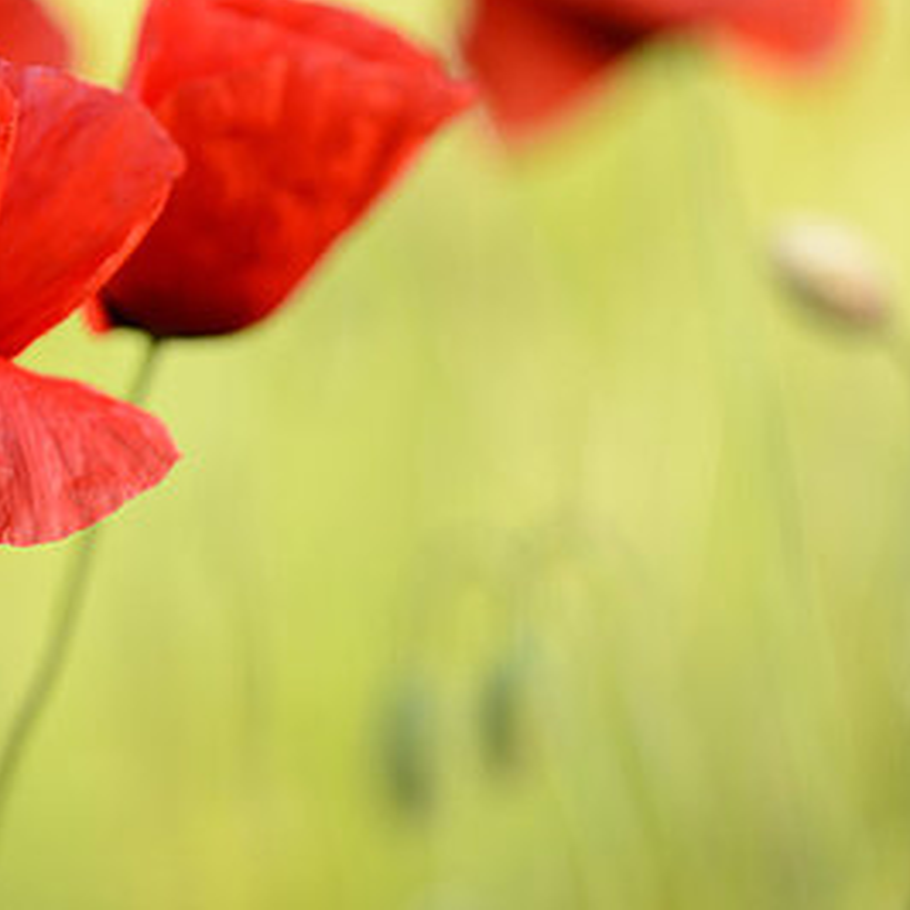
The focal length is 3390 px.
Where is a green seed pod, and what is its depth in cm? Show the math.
Pixel: (408, 750)
Edge pixels: (408, 675), (415, 819)
Size in pixels = sqrt((415 - 408)**2 + (819 - 675)**2) = 144 px
Actual size ~ 2.1 cm
Distance = focal length * actual size / size in pixels = 3390 * 2.1 / 144 = 49.4 cm
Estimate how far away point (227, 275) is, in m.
0.373
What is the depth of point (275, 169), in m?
0.370
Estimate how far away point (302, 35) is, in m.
0.373
